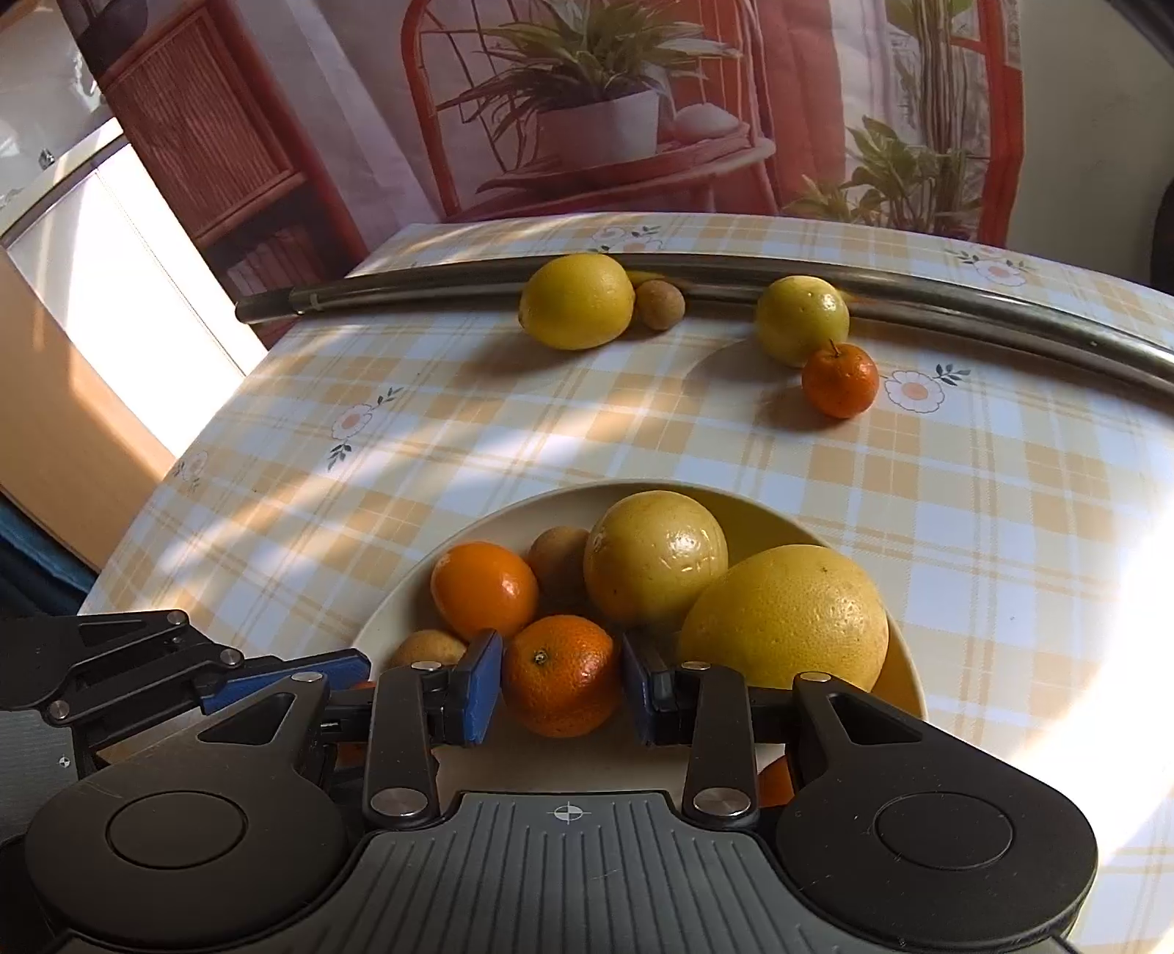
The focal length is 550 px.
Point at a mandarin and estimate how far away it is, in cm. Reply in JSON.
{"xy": [483, 588], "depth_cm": 18.3}
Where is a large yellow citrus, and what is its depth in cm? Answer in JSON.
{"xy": [577, 303], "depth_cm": 26.8}
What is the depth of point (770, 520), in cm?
17.4
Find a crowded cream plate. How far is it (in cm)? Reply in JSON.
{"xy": [515, 759], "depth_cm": 17.2}
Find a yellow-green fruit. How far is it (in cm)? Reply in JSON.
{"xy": [797, 607], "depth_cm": 12.7}
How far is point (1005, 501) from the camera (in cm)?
17.3
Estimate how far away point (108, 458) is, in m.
0.83
